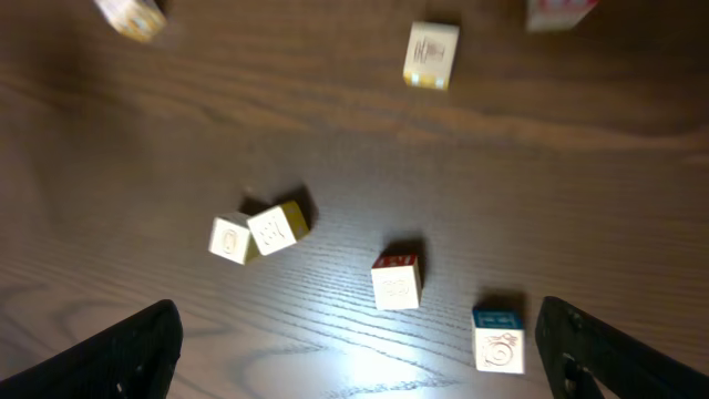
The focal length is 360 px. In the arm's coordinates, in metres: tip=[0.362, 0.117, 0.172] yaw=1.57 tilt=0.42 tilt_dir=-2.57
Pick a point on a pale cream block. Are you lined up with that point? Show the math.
Pale cream block: at (233, 244)
Where the gripper would land: (409, 226)
Gap right in the image ~ -0.132 m
Gap up in the image ~ -0.015 m
Image right, in the arm's axes = (cos(yaw), sin(yaw)) = (cos(1.57), sin(1.57)) = (0.001, 1.000)
Image up, in the arm's axes = (-sin(yaw), cos(yaw)) = (-1.000, 0.001)
Move = gap right * image right + gap up * image up = -0.132 * (0.001, 1.000) + (-0.015) * (-1.000, 0.001) = (0.015, -0.132) m
New position = tip + move = (0.362, 0.117) + (0.015, -0.132) = (0.377, -0.015) m
Length of the move = sqrt(0.015**2 + (-0.132)**2) = 0.133 m
Lined up (within 0.02 m)? 0.133 >= 0.02, so no
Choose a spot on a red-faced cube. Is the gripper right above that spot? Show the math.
Red-faced cube: at (394, 269)
Where the gripper would land: (409, 226)
Gap right in the image ~ -0.008 m
Gap up in the image ~ -0.026 m
Image right, in the arm's axes = (cos(yaw), sin(yaw)) = (cos(1.57), sin(1.57)) = (0.001, 1.000)
Image up, in the arm's axes = (-sin(yaw), cos(yaw)) = (-1.000, 0.001)
Move = gap right * image right + gap up * image up = -0.008 * (0.001, 1.000) + (-0.026) * (-1.000, 0.001) = (0.026, -0.008) m
New position = tip + move = (0.362, 0.117) + (0.026, -0.008) = (0.388, 0.109) m
Length of the move = sqrt(0.026**2 + (-0.008)**2) = 0.027 m
Lined up (within 0.02 m)? 0.027 >= 0.02, so no
